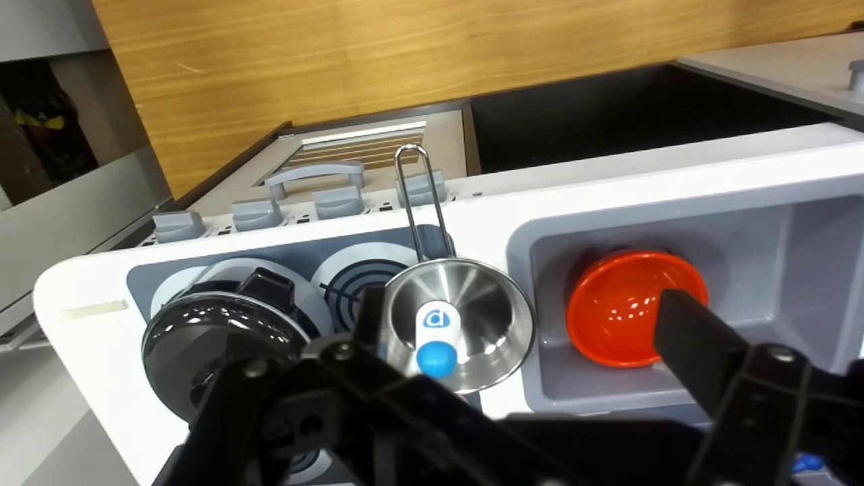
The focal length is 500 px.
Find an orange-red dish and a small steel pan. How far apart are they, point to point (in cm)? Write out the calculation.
Orange-red dish: pixel (613, 304), depth ≈ 43.2 cm
Small steel pan: pixel (495, 296), depth ≈ 37.3 cm
Gap across the image ≈ 11.1 cm
Depth gap = 43.2 - 37.3 = 5.9 cm
Distance = sqrt(gap across the image^2 + depth gap^2) = sqrt(11.1^2 + 5.9^2) = 12.6 cm
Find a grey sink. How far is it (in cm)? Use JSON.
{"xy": [739, 274], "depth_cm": 44.1}
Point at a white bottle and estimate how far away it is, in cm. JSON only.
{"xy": [438, 327], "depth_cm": 34.8}
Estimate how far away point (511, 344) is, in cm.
38.2
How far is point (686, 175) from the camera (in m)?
0.330
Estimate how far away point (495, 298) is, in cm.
37.4
